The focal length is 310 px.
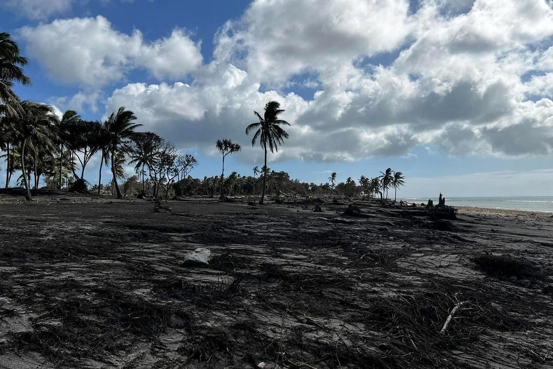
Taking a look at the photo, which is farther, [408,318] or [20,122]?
[20,122]

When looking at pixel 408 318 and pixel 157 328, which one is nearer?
pixel 157 328

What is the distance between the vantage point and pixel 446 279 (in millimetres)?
5586

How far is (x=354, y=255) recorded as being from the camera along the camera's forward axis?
24.3 feet

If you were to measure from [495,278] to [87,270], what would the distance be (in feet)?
24.0

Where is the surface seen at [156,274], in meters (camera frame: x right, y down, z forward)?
(-1.88, 1.42, 4.84)

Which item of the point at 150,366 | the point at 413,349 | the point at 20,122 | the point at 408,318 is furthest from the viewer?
the point at 20,122

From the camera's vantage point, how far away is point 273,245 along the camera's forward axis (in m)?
8.36

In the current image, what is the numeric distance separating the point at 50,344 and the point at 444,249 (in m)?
9.25

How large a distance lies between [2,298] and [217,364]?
2721mm

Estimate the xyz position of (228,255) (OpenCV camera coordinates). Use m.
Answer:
(-1.00, 1.49, 6.43)

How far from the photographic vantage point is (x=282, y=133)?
32.9 metres

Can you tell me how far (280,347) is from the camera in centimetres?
288

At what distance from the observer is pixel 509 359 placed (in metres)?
3.05

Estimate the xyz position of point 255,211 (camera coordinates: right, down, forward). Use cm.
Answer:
(-157, 194, 2250)

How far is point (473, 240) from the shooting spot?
11539mm

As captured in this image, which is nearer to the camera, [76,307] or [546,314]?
[76,307]

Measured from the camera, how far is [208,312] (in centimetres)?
353

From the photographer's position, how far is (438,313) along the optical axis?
3.94 metres

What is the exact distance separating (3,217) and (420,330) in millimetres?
13712

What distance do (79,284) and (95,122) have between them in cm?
4017

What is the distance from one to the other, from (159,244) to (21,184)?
5396cm

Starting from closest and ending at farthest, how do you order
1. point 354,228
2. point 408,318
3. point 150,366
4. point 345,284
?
point 150,366
point 408,318
point 345,284
point 354,228
